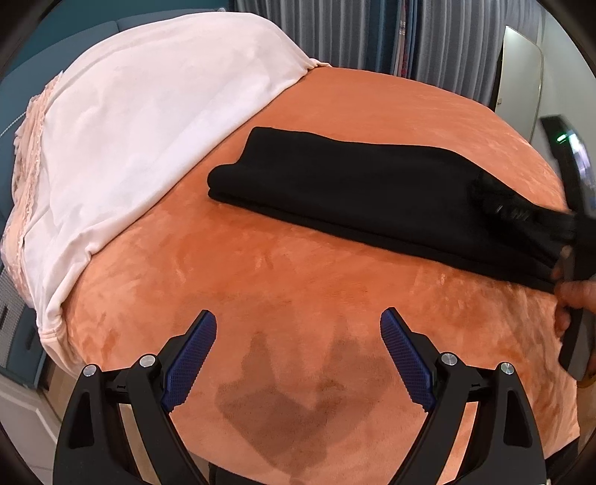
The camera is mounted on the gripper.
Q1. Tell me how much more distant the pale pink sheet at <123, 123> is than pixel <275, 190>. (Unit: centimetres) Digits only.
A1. 5.8

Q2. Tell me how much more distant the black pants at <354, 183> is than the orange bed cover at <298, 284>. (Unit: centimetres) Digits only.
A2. 6.1

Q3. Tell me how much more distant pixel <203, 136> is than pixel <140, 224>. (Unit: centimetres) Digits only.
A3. 12.7

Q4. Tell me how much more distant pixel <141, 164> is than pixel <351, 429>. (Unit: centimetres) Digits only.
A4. 19.3

